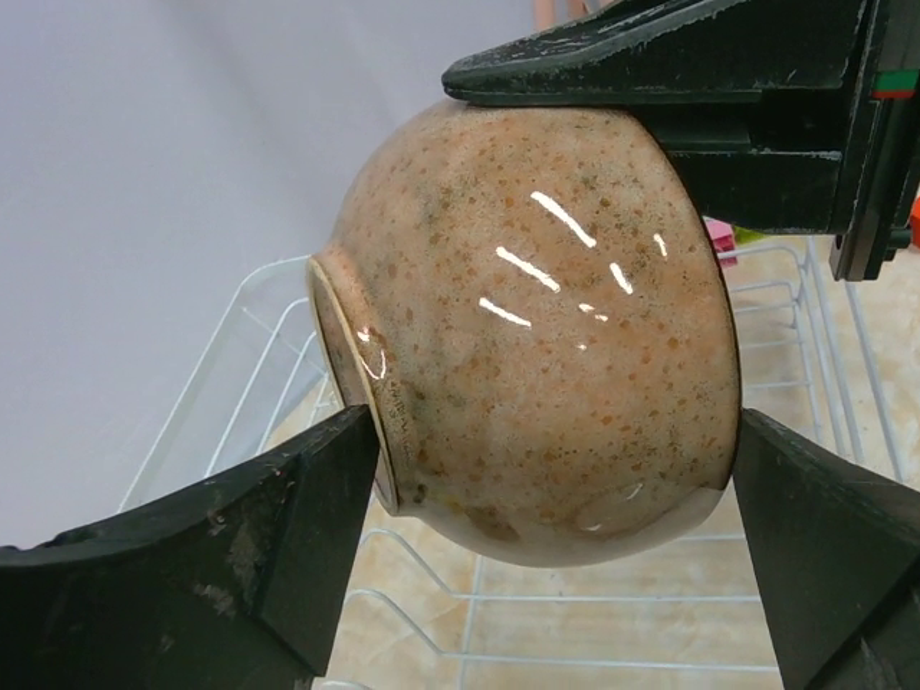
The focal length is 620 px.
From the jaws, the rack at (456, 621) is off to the left as seen in the photo.
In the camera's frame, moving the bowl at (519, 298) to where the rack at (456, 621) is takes 0.049 m to the left, 0.172 m down and 0.251 m forward.
